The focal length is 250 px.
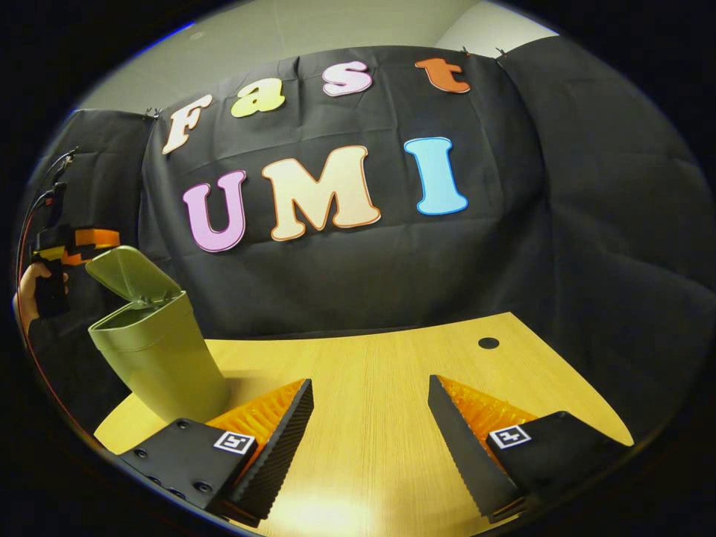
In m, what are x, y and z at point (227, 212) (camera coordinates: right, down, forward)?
(-0.468, -0.243, 0.784)

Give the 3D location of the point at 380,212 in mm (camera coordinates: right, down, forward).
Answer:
(70, -198, 746)

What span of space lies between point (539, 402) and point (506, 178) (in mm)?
756

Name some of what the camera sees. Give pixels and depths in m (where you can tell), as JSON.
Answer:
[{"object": "green desktop bin", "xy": [156, 362]}, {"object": "wooden table", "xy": [376, 365], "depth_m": 0.532}]

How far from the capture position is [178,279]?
2.756 ft

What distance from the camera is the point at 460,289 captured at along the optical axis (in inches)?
30.11

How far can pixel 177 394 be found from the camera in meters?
0.279

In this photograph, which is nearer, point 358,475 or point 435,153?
point 358,475

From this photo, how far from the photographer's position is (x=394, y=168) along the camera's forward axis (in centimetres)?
72.1

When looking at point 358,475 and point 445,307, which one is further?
point 445,307

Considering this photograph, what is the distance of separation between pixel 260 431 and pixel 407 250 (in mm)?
722

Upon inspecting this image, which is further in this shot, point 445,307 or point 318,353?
point 445,307

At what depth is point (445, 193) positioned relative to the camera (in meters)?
0.716

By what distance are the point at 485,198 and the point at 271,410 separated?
0.836 meters

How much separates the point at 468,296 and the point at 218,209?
0.958m

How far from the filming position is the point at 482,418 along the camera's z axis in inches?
3.18

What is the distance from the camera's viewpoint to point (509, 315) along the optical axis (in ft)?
2.106

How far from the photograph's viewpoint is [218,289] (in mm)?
832
